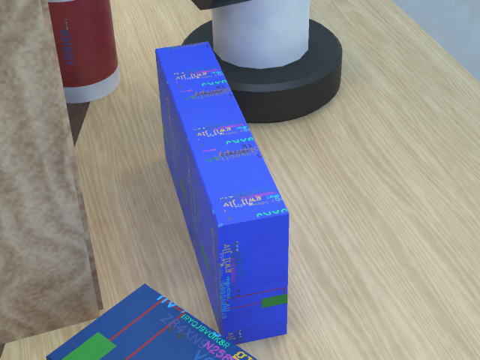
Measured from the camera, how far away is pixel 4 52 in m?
0.352

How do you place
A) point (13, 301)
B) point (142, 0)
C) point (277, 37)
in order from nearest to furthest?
point (13, 301) < point (277, 37) < point (142, 0)

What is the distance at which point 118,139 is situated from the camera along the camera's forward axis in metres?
0.608

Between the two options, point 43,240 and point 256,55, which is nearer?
point 43,240

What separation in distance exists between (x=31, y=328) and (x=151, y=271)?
8.1 centimetres

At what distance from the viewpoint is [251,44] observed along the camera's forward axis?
1.991 ft

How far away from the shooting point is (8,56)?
35.4 cm

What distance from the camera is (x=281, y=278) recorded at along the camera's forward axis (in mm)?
423

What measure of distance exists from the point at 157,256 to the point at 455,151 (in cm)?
23.5

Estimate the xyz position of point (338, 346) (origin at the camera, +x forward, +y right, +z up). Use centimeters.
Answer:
(44.4, 5.5, -9.2)

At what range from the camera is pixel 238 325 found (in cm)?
43.7

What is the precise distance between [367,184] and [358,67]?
16.2 cm

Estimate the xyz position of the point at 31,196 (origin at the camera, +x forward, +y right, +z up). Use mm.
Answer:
(400, -104, -8)

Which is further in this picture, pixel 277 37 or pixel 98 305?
pixel 277 37

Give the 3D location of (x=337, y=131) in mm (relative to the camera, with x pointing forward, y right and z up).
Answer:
(610, 74, 37)

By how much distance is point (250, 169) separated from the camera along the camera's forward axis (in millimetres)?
425

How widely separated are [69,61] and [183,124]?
20.3 centimetres

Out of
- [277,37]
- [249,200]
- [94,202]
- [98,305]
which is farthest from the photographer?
[277,37]

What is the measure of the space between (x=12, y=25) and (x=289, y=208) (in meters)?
0.249

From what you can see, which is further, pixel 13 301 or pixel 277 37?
pixel 277 37

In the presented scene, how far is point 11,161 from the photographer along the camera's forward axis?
1.263ft

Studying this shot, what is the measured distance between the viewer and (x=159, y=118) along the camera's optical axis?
629 millimetres

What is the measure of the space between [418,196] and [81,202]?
24.0 centimetres
